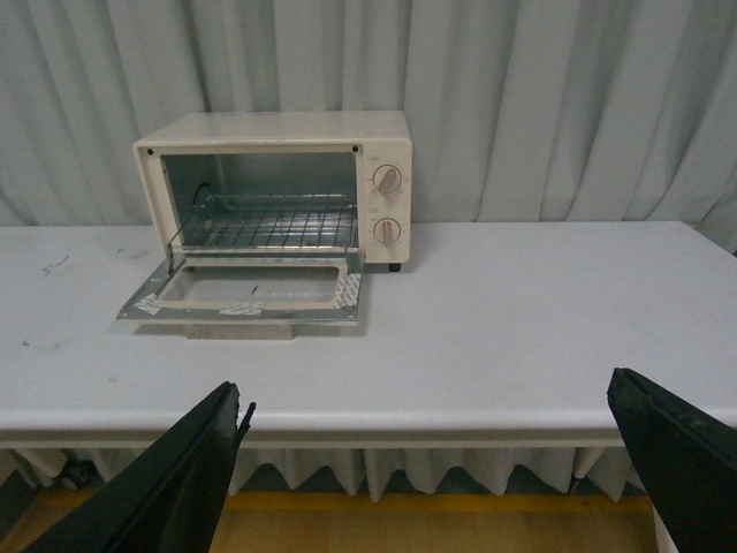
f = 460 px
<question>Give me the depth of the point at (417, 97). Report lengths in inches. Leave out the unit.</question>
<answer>27.2</answer>
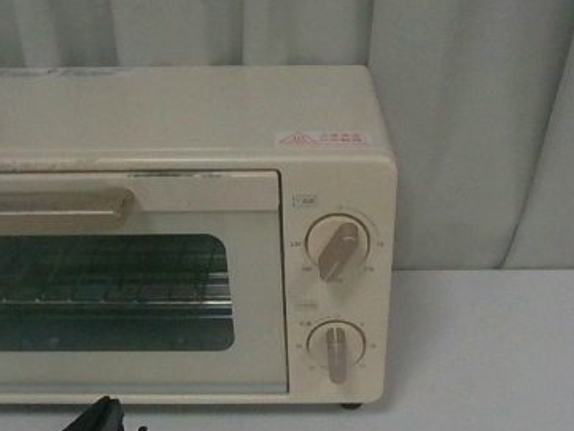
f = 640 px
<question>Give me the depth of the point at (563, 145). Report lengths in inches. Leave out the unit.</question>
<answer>20.5</answer>
